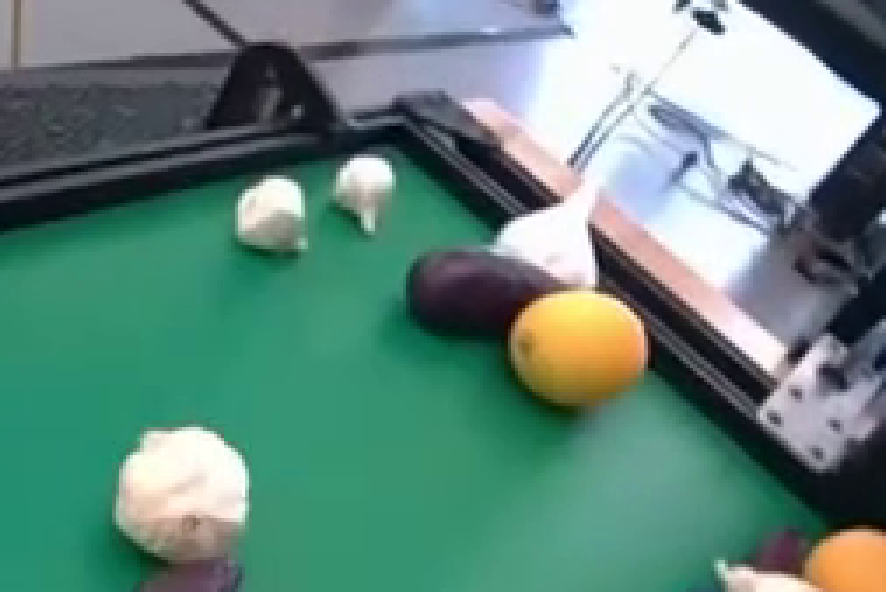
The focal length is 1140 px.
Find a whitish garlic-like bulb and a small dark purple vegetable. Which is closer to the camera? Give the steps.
Whitish garlic-like bulb: pixel (180, 495), depth ≈ 37.5 cm
Small dark purple vegetable: pixel (474, 285), depth ≈ 58.6 cm
Depths: 37.5 < 58.6
Closer: whitish garlic-like bulb
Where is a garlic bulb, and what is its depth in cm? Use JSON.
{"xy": [274, 204], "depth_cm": 55.1}
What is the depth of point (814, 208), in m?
4.064
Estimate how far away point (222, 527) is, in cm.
38.1
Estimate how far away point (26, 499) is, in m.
0.387
